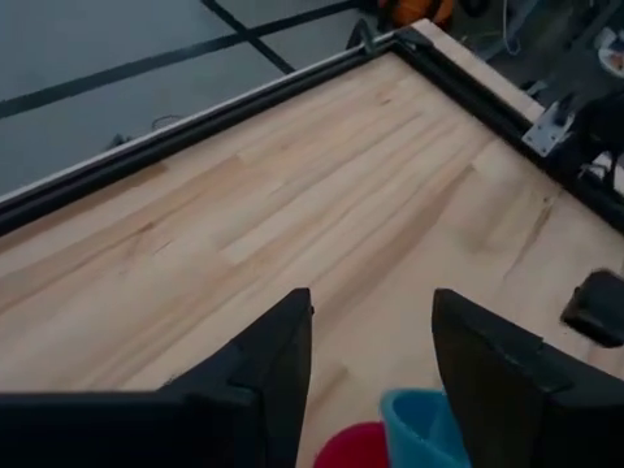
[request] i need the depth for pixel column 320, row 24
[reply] 234.2 centimeters
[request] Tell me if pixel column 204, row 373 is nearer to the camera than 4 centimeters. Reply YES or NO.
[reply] NO
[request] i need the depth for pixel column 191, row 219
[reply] 47.3 centimeters
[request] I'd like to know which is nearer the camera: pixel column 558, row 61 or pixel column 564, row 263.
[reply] pixel column 564, row 263
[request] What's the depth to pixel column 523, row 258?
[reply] 57.8 centimeters
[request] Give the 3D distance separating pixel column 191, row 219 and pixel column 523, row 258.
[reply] 44.7 centimeters
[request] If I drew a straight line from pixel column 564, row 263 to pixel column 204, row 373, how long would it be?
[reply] 66.1 centimeters
